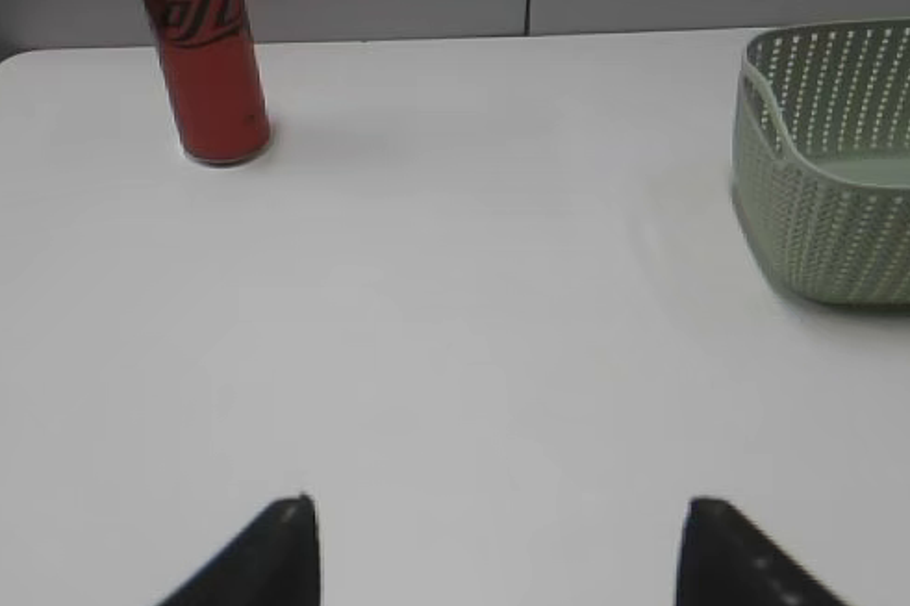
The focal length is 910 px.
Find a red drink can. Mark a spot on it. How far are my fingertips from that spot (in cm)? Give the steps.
Where the fingertips would meet: at (497, 591), depth: about 12.0 cm
Red drink can: at (199, 34), depth: about 49.7 cm
Forward = object depth - fingertip depth = 49.7 - 12.0 = 37.7 cm
Right of the fingertips: about -15.3 cm
Down from the fingertips: about -19.1 cm
Straight-line distance = sqrt(forward^2 + right^2 + down^2) = sqrt(37.7^2 + (-15.3)^2 + (-19.1)^2) = 44.9 cm
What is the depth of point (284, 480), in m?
0.395
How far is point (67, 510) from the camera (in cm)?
38.2
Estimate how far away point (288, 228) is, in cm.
51.2
